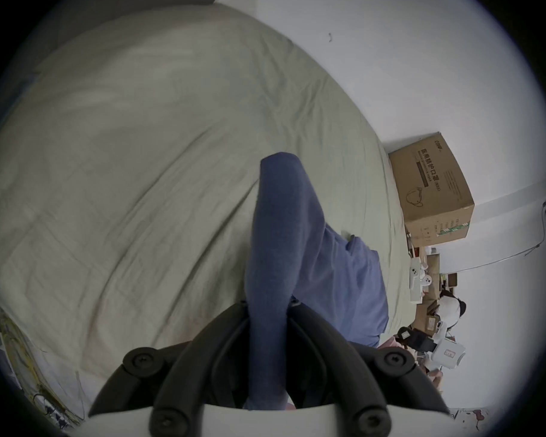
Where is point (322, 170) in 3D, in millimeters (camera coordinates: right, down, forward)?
(91, -88, 298)

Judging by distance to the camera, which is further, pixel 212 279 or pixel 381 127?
pixel 381 127

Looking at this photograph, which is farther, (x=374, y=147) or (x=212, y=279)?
(x=374, y=147)

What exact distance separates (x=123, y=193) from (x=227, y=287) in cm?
12.6

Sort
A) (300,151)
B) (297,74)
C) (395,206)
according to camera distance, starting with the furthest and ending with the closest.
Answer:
(395,206), (297,74), (300,151)

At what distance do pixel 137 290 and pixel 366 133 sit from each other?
0.96 metres

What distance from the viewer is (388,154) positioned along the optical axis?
1078 mm

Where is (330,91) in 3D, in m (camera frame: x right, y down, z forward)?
(0.230, -0.504, 0.533)

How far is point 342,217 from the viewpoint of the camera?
0.31 metres

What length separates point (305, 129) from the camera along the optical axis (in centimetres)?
30.2

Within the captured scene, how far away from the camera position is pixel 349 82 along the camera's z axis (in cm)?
70.3

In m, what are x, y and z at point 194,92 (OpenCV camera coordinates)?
(-0.101, -0.165, 0.167)

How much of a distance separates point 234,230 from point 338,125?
1.513ft

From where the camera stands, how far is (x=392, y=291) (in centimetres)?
46.5

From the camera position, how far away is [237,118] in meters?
0.20

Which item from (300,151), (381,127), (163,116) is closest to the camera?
(163,116)

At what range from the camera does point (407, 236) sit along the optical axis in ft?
2.75

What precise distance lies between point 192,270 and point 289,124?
0.893 feet

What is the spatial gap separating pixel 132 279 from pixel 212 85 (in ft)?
0.85

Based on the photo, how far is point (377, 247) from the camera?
40.8cm

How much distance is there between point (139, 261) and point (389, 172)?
111.0 cm

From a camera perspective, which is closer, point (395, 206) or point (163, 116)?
point (163, 116)

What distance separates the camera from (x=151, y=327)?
0.10 metres
